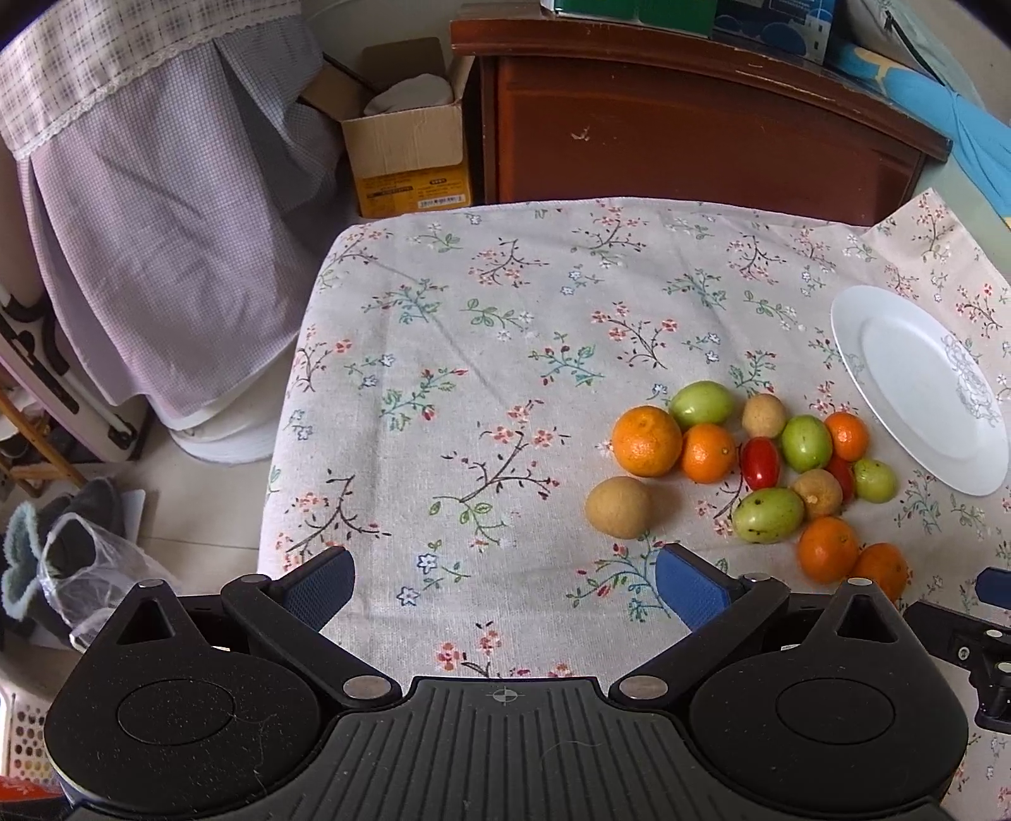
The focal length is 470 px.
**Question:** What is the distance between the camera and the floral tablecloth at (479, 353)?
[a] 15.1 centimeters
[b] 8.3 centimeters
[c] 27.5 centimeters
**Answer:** [c]

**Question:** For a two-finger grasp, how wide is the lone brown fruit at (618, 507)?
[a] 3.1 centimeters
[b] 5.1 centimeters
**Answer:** [a]

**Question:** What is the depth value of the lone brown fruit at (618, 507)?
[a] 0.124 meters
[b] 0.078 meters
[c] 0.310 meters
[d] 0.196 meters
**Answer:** [d]

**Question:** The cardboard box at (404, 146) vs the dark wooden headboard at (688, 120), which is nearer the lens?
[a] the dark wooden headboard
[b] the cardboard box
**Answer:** [a]

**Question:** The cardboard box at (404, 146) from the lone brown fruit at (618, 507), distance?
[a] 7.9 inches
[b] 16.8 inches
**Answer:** [b]

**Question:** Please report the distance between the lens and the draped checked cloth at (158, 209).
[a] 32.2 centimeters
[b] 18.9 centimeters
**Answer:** [a]

